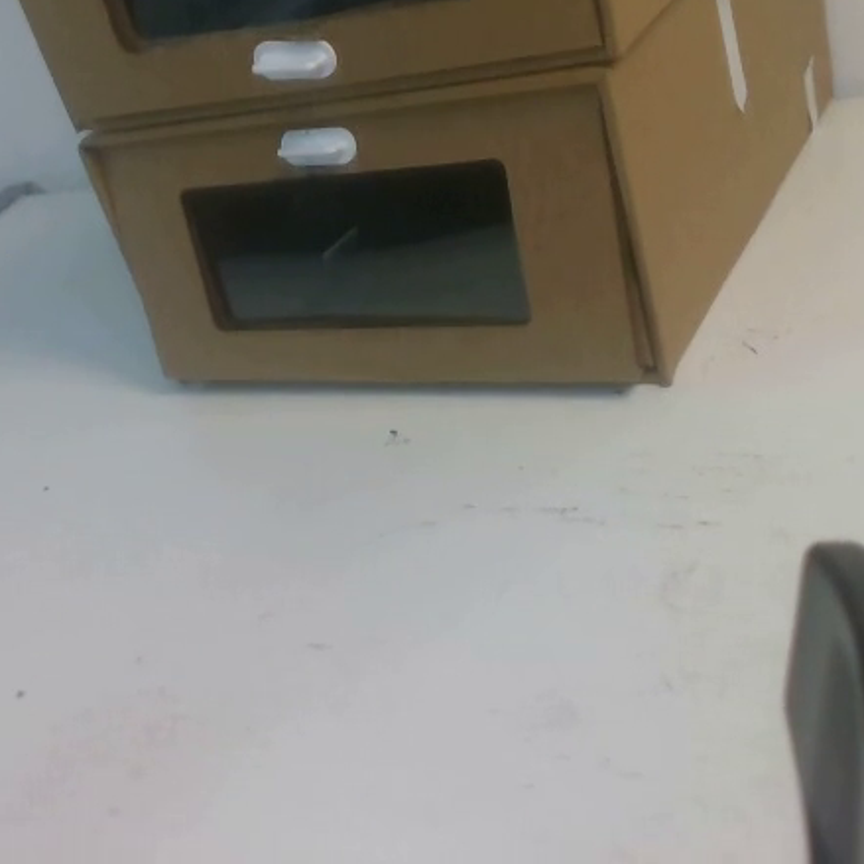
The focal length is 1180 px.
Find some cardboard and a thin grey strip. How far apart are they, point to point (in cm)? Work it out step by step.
Cardboard: pixel (642, 176), depth ~ 48.3 cm
Thin grey strip: pixel (8, 195), depth ~ 115.8 cm
Offset in the image plane ~ 50.3 cm
Depth offset = 115.8 - 48.3 = 67.5 cm
Straight-line distance = sqrt(offset in the image plane**2 + depth offset**2) = sqrt(50.3**2 + 67.5**2) = 84.2 cm
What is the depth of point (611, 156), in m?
0.47
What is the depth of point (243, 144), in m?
0.55
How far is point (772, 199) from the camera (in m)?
0.66
